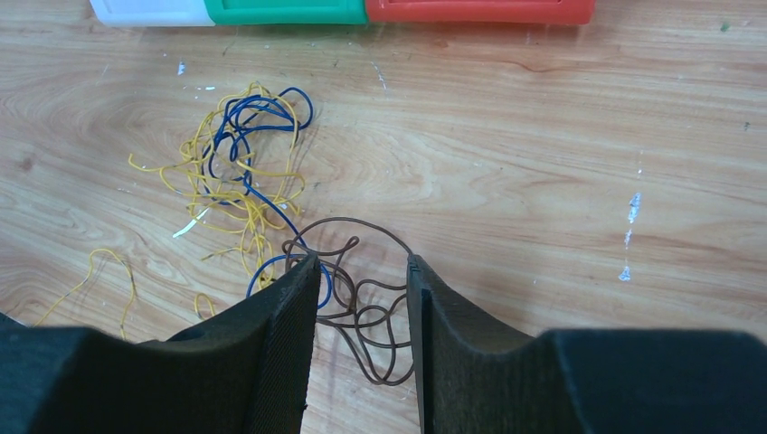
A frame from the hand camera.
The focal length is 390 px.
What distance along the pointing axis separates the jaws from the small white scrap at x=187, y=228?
about 3.2 in
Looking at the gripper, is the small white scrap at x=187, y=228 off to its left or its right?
left
